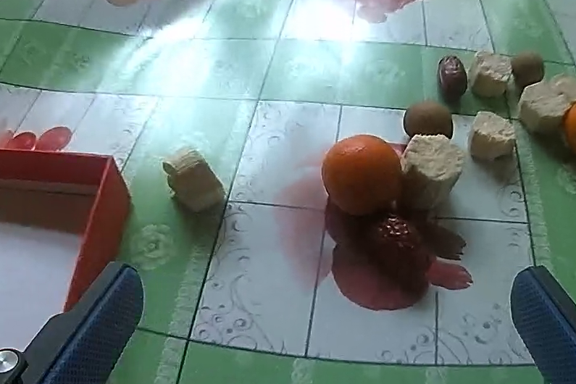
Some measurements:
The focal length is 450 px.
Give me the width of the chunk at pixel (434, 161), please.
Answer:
about 25 millimeters
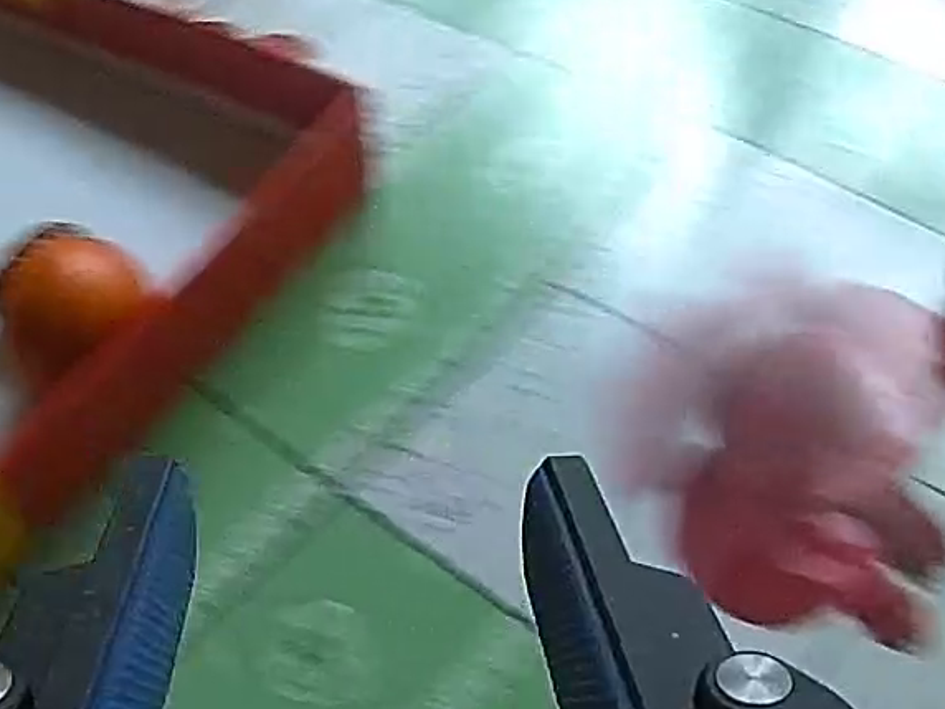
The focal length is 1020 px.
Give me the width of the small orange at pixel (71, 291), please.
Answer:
about 29 millimeters
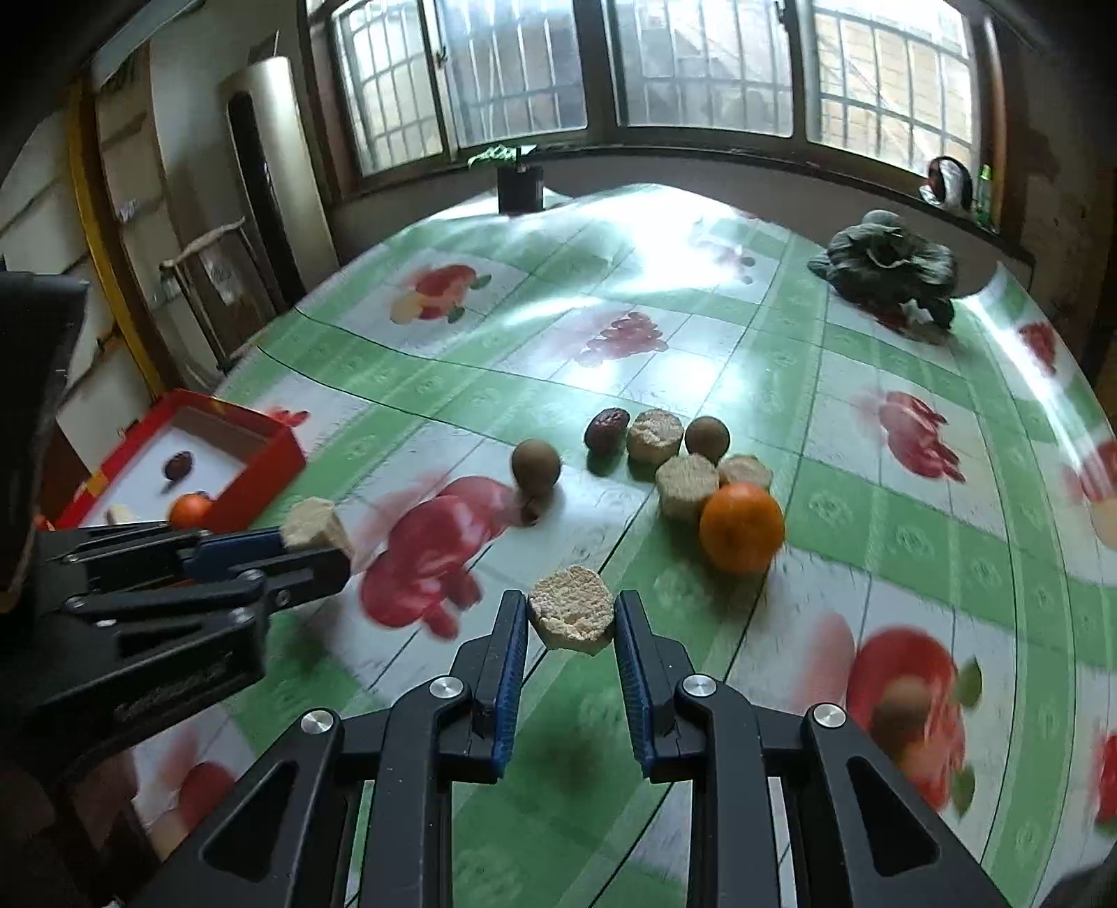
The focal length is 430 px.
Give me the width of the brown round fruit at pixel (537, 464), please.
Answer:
about 25 millimeters
